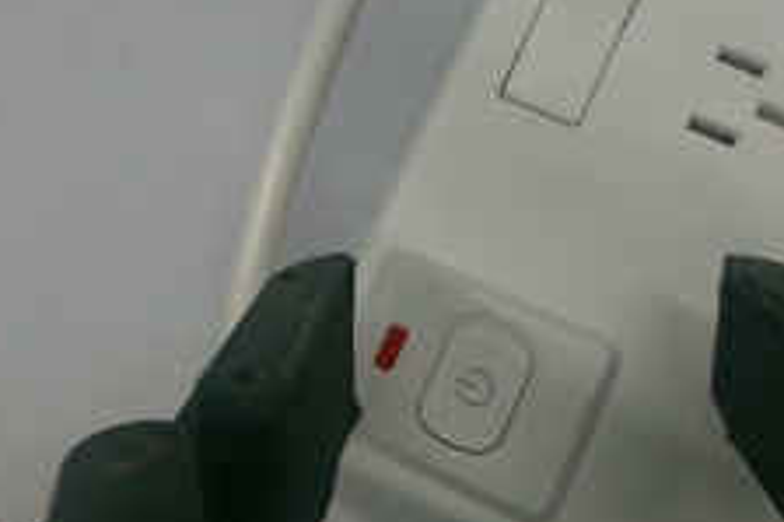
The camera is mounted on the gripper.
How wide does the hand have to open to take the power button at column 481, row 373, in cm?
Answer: 1.3 cm wide.
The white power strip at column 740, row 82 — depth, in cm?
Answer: Approximately 11.9 cm.
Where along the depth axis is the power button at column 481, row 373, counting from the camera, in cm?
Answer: Around 11.1 cm.
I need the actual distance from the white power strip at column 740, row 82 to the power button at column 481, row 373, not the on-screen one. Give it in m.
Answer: I'd say 0.061 m.
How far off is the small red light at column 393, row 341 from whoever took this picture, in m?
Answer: 0.112 m or so.
